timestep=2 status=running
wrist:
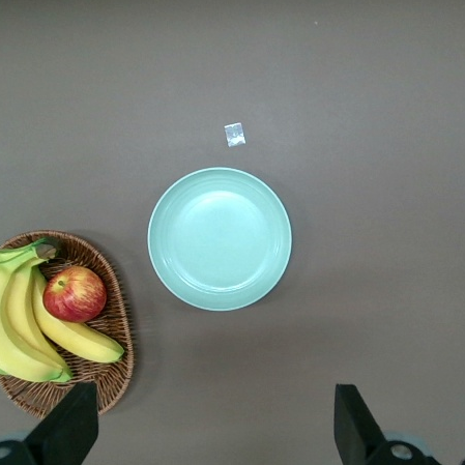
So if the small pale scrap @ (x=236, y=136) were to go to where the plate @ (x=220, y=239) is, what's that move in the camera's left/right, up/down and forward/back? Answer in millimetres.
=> 23 to the left, 145 down and 8 forward
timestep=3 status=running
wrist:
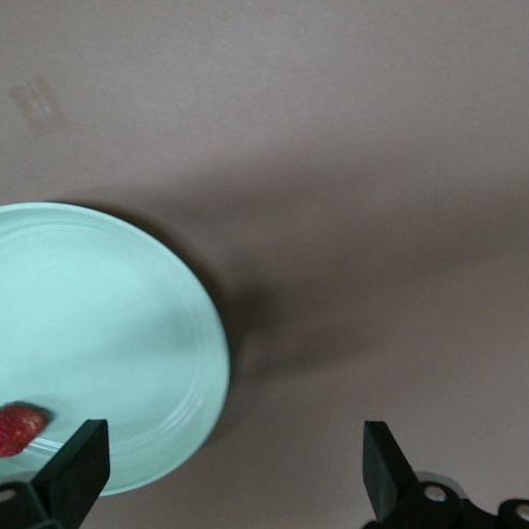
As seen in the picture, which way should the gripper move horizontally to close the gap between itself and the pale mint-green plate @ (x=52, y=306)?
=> left
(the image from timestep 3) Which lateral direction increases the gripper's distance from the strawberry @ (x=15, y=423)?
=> right
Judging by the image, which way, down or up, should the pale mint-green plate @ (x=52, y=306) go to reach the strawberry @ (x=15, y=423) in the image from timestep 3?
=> down
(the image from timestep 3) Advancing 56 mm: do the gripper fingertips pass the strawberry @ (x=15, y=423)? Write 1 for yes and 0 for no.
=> 0
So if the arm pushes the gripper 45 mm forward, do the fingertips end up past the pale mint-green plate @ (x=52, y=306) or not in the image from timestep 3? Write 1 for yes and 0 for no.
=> 0
